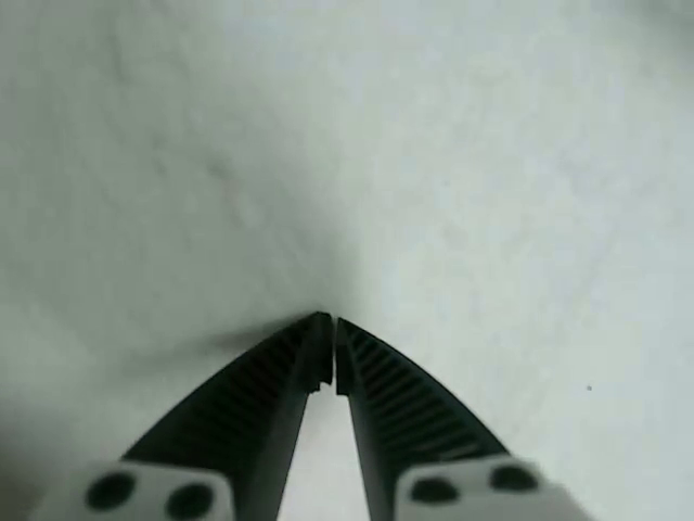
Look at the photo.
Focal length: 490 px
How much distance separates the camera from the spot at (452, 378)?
About 5.2 inches
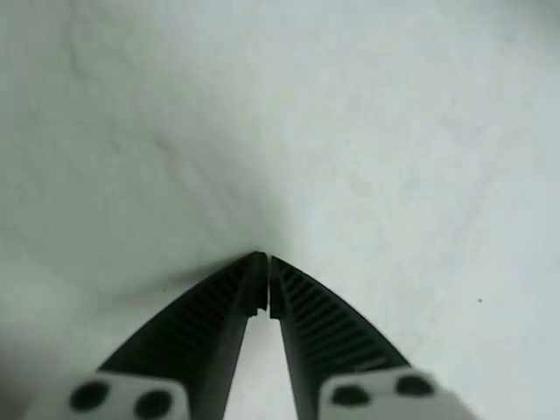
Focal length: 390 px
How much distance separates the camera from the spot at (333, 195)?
About 4.8 inches
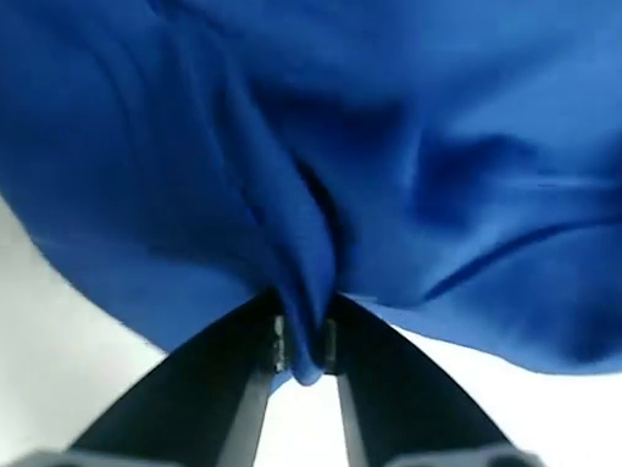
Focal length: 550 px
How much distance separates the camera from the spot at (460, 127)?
About 5.4 inches
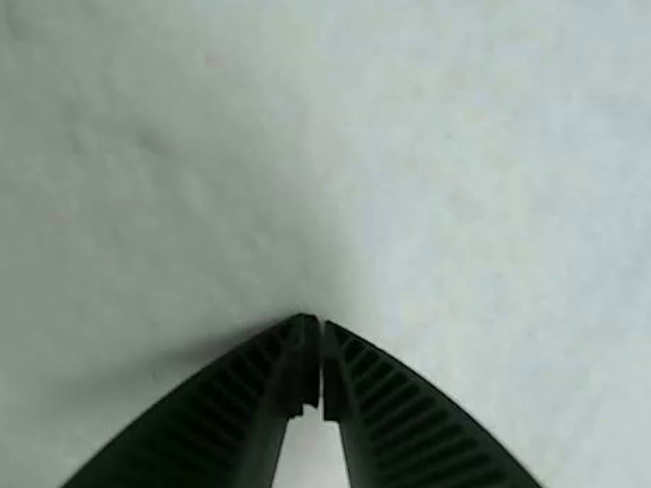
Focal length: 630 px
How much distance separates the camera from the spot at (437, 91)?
About 4.6 inches
